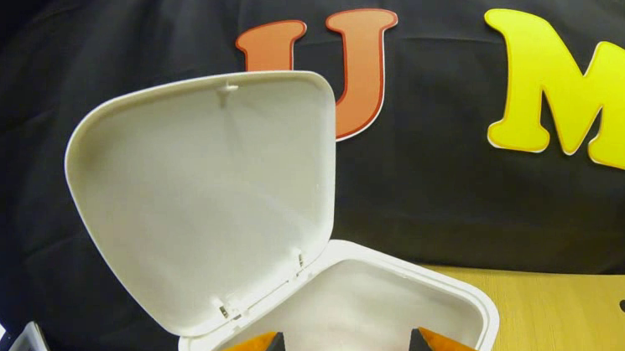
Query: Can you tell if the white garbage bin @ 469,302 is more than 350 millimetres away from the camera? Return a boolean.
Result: False
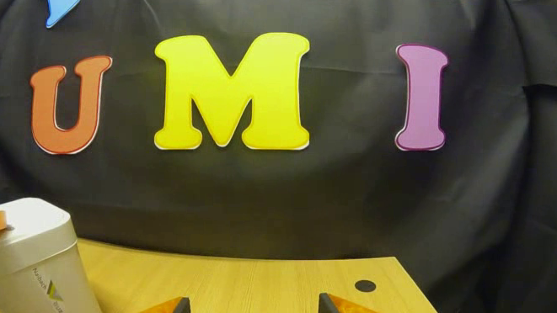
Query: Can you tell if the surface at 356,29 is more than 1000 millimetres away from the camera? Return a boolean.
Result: False
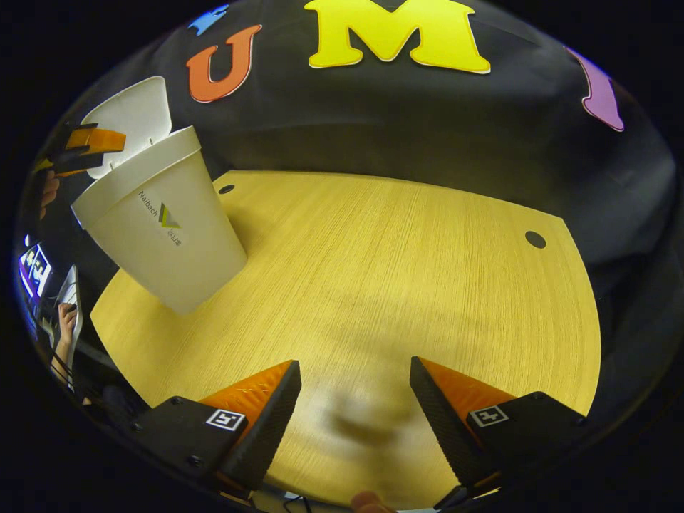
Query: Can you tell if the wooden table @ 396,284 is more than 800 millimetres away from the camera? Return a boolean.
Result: False
